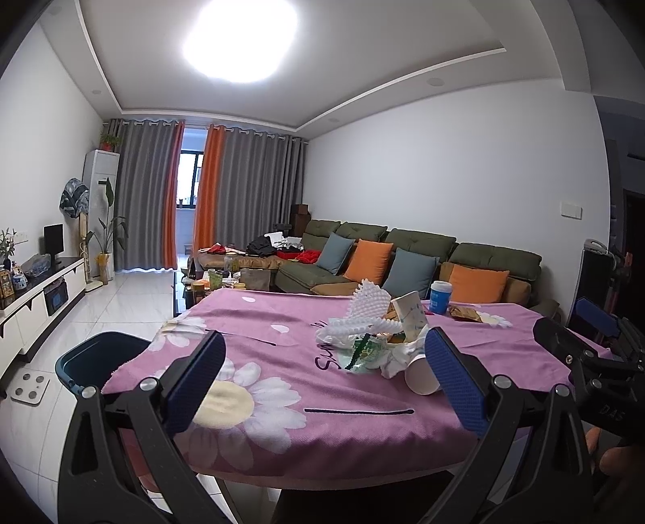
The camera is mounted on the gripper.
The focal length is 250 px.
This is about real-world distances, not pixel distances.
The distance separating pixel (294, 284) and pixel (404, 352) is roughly 82 inches.
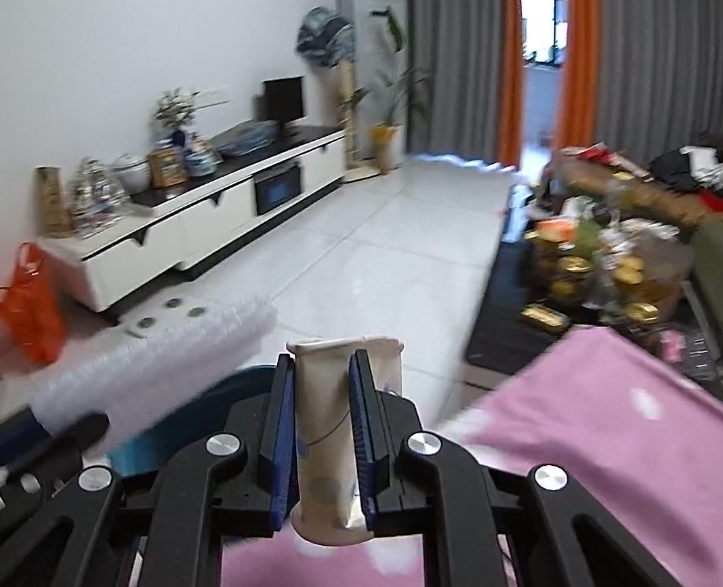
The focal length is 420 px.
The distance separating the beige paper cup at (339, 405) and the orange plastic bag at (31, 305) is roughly 60 inches.
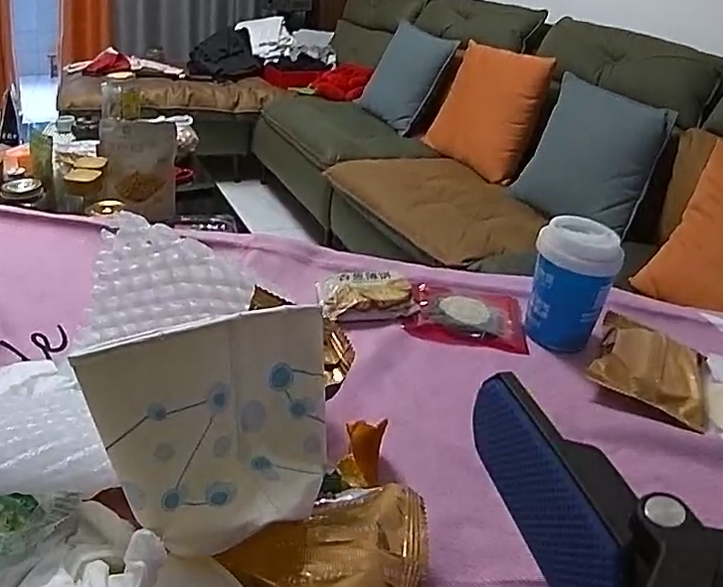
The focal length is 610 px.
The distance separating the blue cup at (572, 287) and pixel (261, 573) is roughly 11 inches.
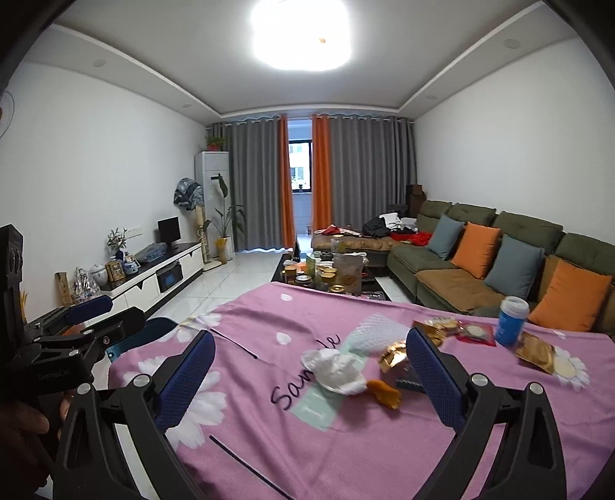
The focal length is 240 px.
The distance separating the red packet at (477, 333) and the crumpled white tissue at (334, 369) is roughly 11 inches.
